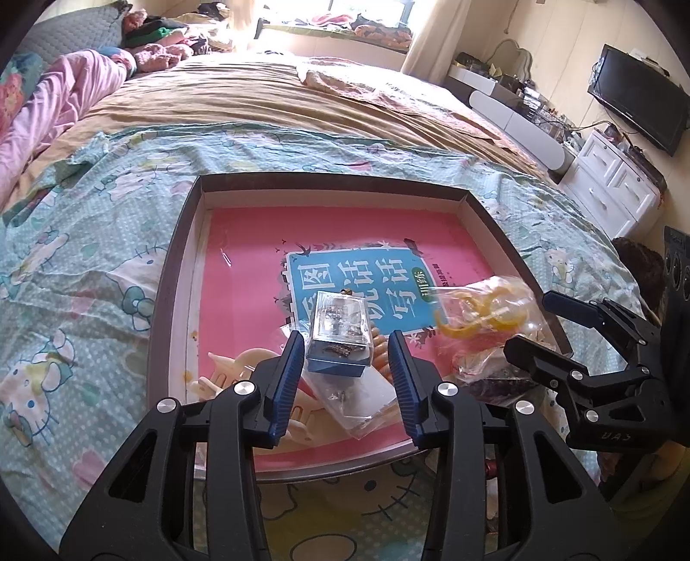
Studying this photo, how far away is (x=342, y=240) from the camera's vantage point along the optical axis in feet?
0.775

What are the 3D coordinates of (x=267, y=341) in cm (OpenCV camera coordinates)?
(-4.9, 4.2, 16.2)

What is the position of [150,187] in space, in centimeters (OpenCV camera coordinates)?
(-22.2, -10.1, 23.3)

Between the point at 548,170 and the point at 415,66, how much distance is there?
1713mm

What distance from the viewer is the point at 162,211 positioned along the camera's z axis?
0.211 metres

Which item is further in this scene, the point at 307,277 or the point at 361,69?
the point at 361,69

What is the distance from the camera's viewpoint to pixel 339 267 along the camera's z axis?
213mm

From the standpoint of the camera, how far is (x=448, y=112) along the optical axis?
0.737m

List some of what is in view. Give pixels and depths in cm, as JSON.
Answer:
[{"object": "dark-rimmed tray", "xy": [327, 178], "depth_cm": 24.2}]

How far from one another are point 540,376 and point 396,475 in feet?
0.329

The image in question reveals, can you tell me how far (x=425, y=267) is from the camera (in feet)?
0.767

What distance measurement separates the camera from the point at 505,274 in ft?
0.812

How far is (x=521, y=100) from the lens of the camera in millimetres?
1481

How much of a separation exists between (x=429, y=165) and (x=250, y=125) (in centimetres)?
30.3

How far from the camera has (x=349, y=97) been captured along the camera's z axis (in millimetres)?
559

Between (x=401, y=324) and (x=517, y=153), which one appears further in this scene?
(x=517, y=153)

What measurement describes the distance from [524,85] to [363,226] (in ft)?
8.160

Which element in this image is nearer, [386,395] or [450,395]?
[450,395]
